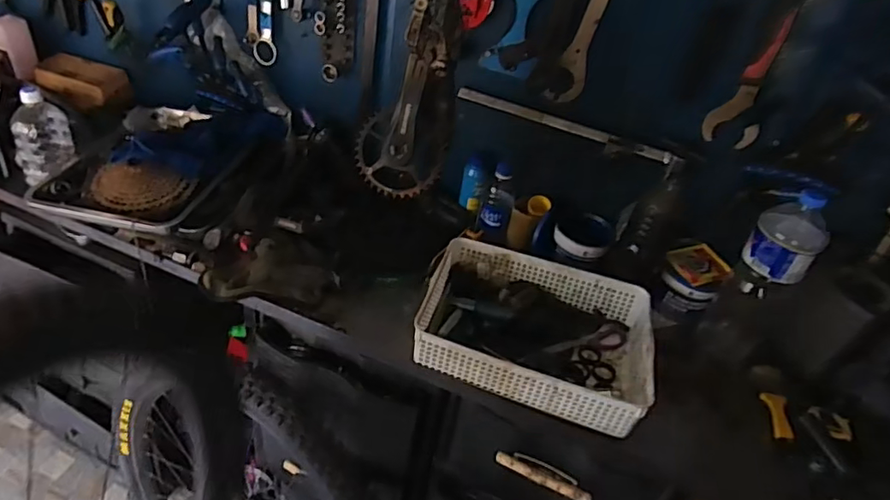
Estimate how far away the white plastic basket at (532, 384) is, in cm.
86.9
